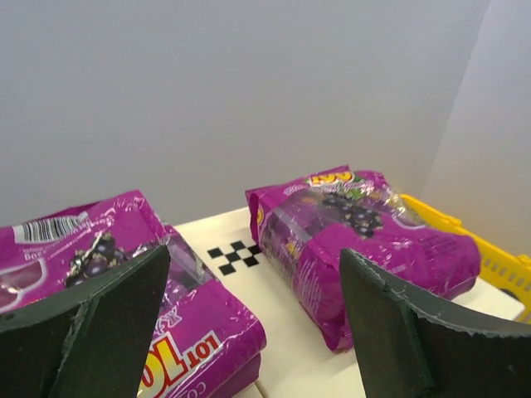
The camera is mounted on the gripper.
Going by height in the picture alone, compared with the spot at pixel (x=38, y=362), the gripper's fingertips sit higher.
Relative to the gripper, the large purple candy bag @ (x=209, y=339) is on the left.
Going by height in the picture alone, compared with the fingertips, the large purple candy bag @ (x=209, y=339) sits lower.
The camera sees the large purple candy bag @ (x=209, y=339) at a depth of 16.2 cm.
